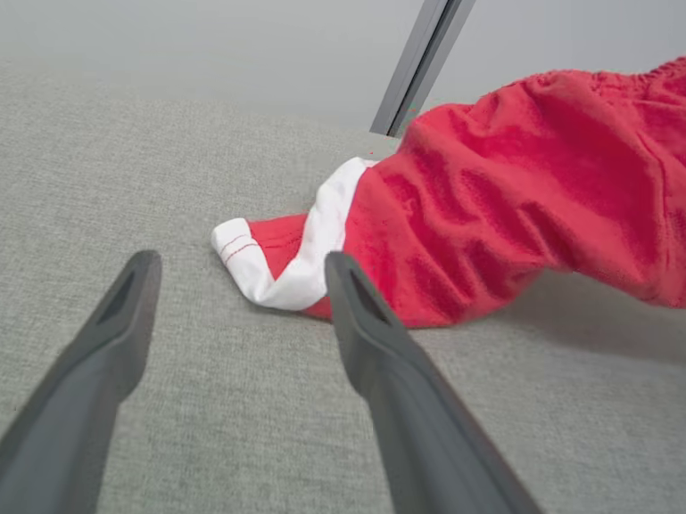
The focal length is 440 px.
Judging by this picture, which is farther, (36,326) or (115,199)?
(115,199)

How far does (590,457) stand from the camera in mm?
200

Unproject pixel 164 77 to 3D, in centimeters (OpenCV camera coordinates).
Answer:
(-26.3, -27.2, 60.6)

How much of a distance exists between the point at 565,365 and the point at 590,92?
135mm

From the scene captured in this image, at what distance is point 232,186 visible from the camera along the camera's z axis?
0.836 feet

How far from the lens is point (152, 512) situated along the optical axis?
126mm

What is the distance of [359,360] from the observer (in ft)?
0.280

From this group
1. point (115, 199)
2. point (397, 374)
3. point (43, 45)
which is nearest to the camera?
point (397, 374)

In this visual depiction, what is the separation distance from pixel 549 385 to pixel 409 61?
551 millimetres

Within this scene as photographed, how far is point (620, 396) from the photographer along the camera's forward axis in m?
0.231

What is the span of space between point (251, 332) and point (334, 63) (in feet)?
1.812

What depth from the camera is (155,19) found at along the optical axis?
553 millimetres

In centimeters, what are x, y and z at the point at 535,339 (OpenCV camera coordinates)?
(9.5, 4.1, 24.0)

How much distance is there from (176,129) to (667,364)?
0.324 meters

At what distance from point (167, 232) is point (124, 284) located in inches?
5.23

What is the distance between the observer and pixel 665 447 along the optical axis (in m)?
0.218

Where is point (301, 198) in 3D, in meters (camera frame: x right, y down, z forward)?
(-0.025, -0.037, 0.268)

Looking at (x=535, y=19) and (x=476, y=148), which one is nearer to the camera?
(x=476, y=148)

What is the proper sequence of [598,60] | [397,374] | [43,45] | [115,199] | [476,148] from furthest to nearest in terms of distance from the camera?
1. [598,60]
2. [43,45]
3. [476,148]
4. [115,199]
5. [397,374]

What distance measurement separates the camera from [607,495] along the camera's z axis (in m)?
0.190

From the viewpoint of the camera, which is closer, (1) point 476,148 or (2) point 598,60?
(1) point 476,148

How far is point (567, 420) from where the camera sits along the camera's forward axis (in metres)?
0.210

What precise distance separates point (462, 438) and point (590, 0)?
74.6 cm
